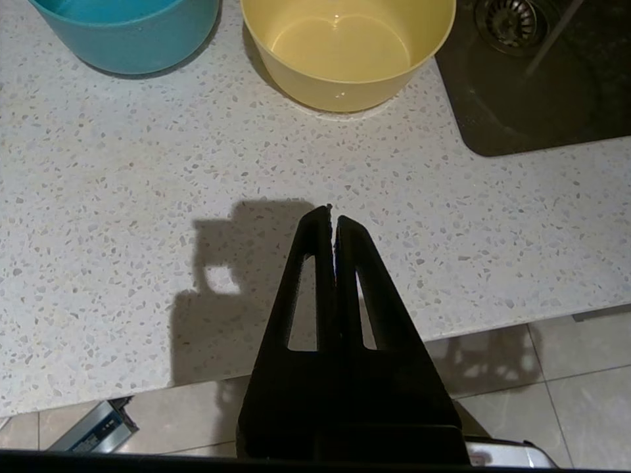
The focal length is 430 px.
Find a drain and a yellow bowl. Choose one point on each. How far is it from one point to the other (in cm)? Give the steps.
Drain: pixel (512, 23), depth ≈ 30.5 cm
Yellow bowl: pixel (346, 48), depth ≈ 29.6 cm
Difference across the image ≈ 12.3 cm
Depth difference = 30.5 - 29.6 = 0.9 cm
Straight-line distance = sqrt(difference across the image^2 + depth difference^2) = sqrt(12.3^2 + 0.9^2) = 12.3 cm
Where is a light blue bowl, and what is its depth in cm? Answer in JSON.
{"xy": [132, 37], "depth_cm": 24.1}
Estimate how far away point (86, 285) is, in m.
0.244
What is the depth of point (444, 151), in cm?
27.7
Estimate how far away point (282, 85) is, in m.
0.270
